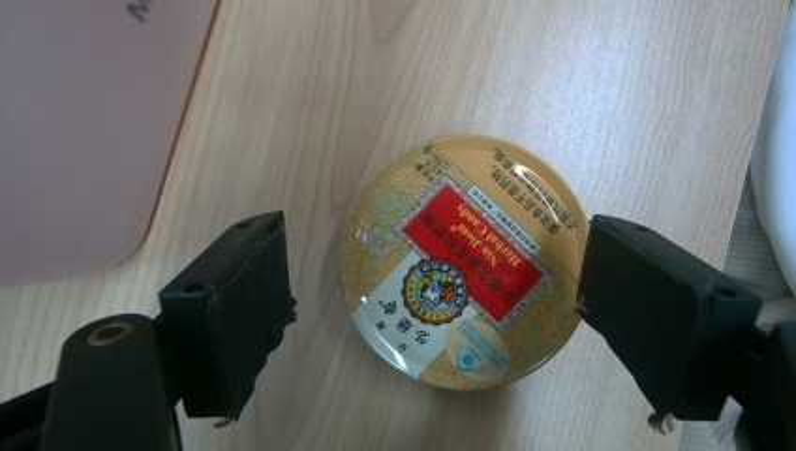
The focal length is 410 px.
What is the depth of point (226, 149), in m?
0.139
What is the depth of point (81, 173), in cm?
10.2
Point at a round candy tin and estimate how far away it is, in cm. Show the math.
Pixel: (462, 247)
Edge pixels: (448, 388), (474, 135)
Apparent size = sqrt((474 - 448)^2 + (388 - 135)^2) = 254 px
Actual size: about 6.9 cm
Distance from the camera = focal length * actual size / apparent size = 410 * 6.9 / 254 = 11.1 cm
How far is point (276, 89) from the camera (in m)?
0.139
